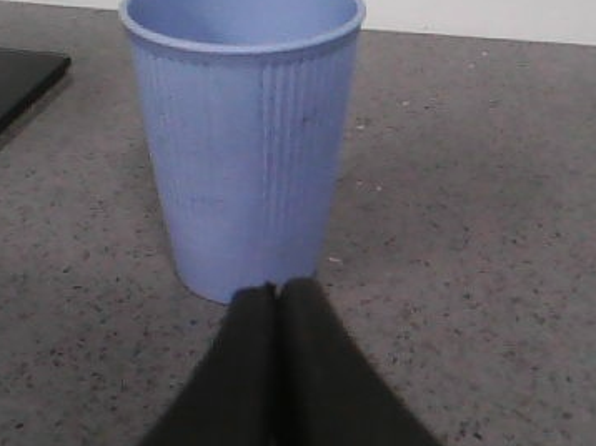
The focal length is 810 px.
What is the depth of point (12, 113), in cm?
42.9
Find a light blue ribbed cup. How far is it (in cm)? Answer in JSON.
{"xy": [240, 49], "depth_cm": 23.6}
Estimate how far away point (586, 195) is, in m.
0.370
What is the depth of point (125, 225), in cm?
34.4
